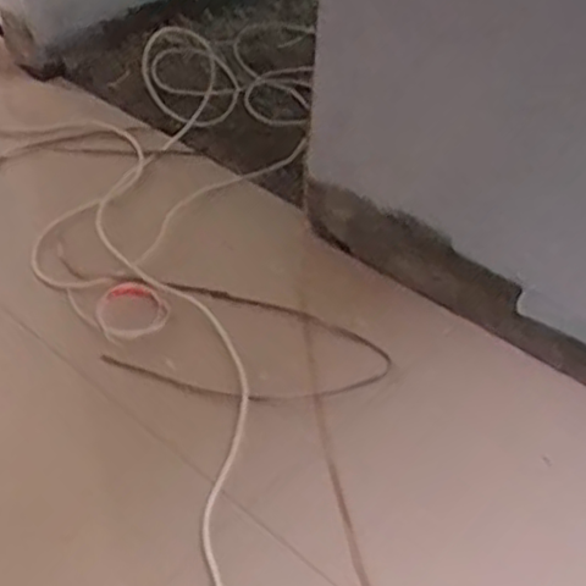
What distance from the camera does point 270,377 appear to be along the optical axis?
53.35 inches

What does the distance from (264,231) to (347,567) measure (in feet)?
2.594

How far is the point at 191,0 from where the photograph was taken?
2.450 metres

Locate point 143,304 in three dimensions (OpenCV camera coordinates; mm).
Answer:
(-267, 21, 1455)

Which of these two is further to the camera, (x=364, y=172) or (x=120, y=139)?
(x=120, y=139)

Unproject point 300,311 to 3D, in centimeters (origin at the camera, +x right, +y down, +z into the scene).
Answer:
(1.4, 3.4, 145.2)

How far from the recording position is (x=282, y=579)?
104.0cm

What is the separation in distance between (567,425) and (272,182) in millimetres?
781

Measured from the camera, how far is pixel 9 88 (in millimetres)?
2145

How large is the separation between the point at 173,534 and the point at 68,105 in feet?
4.126

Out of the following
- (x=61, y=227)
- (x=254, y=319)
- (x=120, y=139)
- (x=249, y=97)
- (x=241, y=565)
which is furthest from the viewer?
(x=249, y=97)

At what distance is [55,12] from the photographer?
85.92 inches

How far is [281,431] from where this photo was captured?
1255 millimetres

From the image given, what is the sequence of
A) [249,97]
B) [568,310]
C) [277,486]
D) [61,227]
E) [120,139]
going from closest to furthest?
[277,486] < [568,310] < [61,227] < [120,139] < [249,97]

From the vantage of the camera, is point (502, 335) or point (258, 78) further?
point (258, 78)

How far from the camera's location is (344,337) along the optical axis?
141.5cm

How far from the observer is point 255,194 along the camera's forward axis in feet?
5.582

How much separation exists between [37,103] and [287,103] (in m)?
0.634

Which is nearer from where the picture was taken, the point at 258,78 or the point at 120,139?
the point at 120,139

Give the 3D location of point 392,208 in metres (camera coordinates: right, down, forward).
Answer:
(0.187, -0.160, 1.560)

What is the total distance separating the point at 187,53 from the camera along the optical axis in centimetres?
210.4

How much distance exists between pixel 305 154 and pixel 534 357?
2.228 ft

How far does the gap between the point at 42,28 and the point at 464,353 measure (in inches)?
56.95
